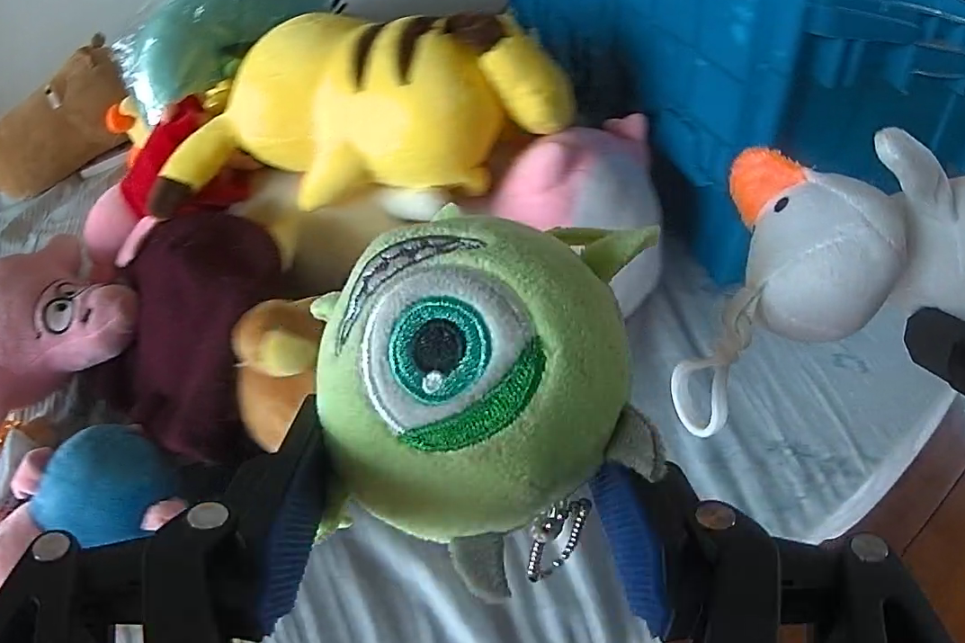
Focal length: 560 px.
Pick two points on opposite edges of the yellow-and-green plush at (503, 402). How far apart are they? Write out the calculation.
Real span ≈ 5.8 cm
Endpoints: (318, 408), (627, 398)
Apparent span = √((627 − 318)² + (408 − 398)²) = 309 px
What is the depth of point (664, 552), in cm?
6.7
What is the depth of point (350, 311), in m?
0.10
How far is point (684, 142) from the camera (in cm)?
39.6
